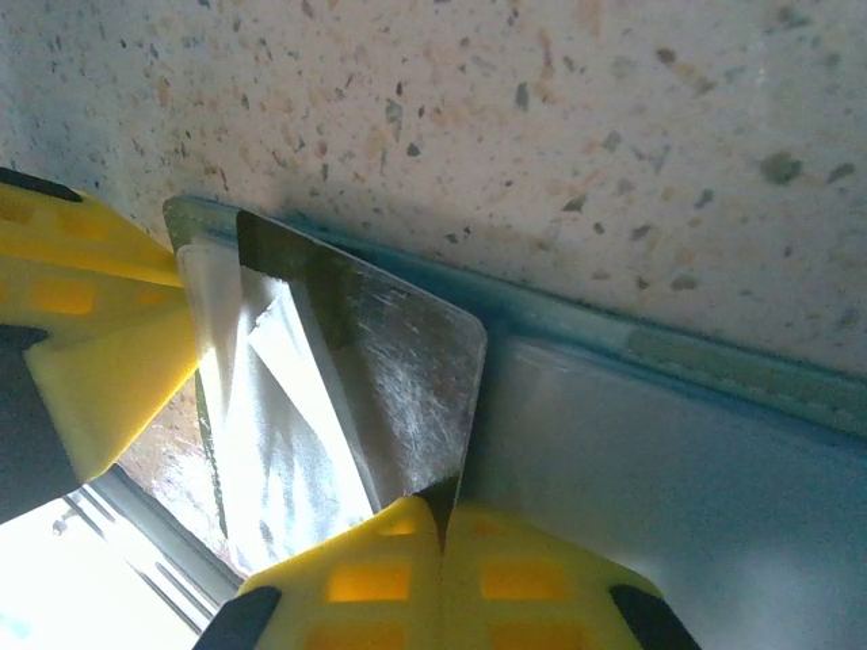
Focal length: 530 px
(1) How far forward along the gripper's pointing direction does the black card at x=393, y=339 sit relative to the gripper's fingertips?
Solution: 0.3in
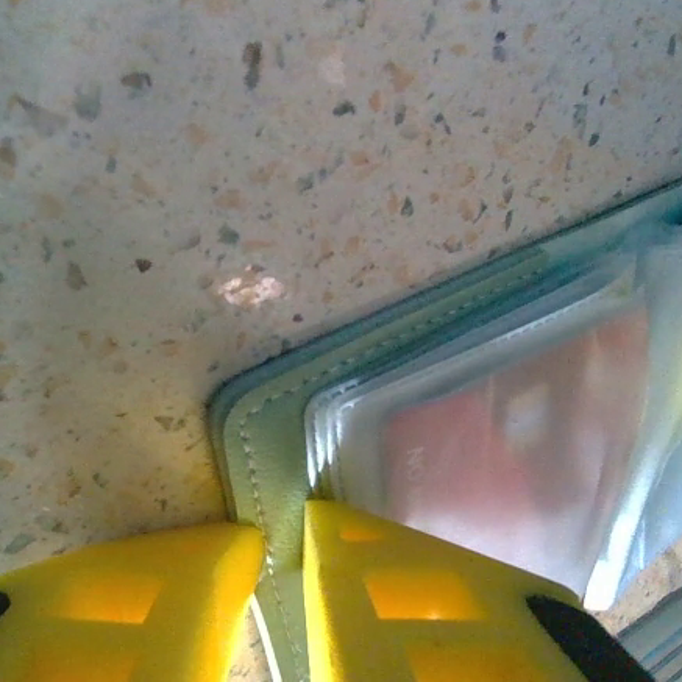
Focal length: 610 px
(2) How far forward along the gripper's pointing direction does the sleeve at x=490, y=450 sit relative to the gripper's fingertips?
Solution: 0.3in
